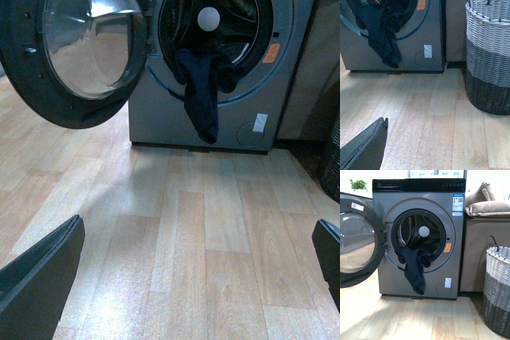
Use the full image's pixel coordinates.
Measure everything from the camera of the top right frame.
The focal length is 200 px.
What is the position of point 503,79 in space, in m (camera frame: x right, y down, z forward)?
(0.303, -0.023, 0.742)

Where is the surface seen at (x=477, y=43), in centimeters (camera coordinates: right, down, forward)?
(20.4, -16.2, 74.7)

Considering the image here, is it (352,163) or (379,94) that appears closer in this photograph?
(352,163)

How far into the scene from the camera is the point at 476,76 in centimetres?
82.1

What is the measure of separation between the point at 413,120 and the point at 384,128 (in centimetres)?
80.0

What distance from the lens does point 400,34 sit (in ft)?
3.399

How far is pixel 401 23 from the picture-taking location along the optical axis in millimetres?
1002

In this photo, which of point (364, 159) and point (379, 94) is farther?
point (379, 94)

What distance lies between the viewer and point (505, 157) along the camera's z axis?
67.8 centimetres

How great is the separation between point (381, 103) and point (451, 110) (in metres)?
0.348

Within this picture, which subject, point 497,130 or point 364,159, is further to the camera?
point 497,130

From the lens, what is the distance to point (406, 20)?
3.240ft

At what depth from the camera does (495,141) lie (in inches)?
29.41

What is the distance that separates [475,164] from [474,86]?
1.090 feet

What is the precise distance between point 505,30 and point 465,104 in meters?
0.416

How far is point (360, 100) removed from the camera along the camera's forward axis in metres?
1.052

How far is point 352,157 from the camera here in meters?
0.077
